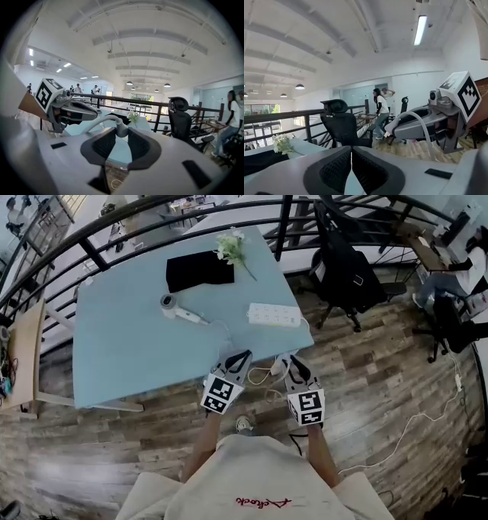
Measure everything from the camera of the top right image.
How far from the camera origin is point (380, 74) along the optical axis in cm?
374.2

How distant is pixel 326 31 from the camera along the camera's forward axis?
2221 mm

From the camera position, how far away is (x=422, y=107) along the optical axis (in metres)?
0.196

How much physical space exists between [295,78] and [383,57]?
5.794m

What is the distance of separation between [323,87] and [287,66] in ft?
8.196

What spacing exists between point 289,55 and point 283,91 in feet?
10.952

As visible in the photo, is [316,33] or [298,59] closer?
[316,33]

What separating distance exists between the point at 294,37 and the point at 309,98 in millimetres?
4028

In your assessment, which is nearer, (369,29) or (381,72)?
(369,29)

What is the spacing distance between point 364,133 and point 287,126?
598.4 cm

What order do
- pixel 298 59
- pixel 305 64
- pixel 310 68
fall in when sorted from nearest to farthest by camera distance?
pixel 298 59
pixel 305 64
pixel 310 68

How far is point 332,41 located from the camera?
2966 mm

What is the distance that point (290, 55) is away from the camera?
2.862 m

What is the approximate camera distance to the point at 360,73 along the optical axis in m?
4.021

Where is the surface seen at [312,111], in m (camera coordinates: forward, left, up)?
(1.042, 0.787, -0.207)

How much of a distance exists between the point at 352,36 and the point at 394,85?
8.662 feet

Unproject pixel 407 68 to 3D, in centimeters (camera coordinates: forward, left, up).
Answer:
(342.6, -180.7, 124.2)

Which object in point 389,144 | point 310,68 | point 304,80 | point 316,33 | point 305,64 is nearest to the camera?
point 389,144

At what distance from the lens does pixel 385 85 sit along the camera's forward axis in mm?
5341

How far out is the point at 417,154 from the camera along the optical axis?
1.367 metres

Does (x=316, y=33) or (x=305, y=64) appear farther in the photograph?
(x=305, y=64)

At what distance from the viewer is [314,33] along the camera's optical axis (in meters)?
2.329

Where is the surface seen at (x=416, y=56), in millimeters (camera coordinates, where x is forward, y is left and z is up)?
(3330, -2258, 1805)
